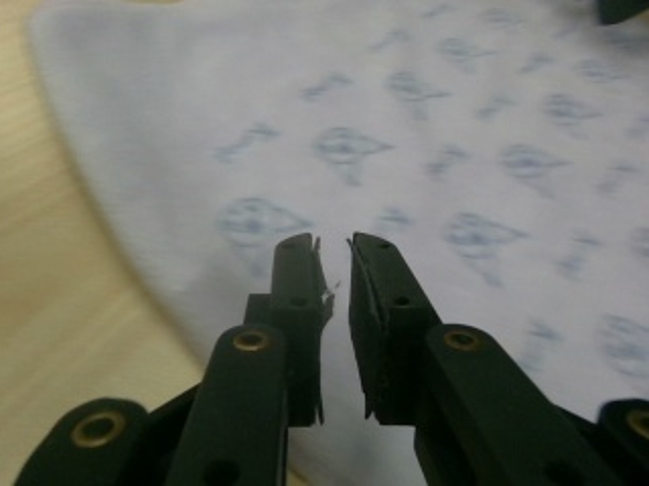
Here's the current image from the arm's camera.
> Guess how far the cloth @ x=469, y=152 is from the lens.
I'd say 19.1 centimetres.
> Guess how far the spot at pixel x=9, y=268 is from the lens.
I'd say 11.9 centimetres.
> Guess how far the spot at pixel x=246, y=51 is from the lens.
I'd say 18.9 centimetres.
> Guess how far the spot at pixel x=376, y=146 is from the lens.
I'd say 17.6 centimetres.
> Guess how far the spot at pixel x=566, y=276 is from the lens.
I'd say 16.7 centimetres.
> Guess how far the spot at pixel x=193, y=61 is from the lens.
I'd say 17.9 centimetres.
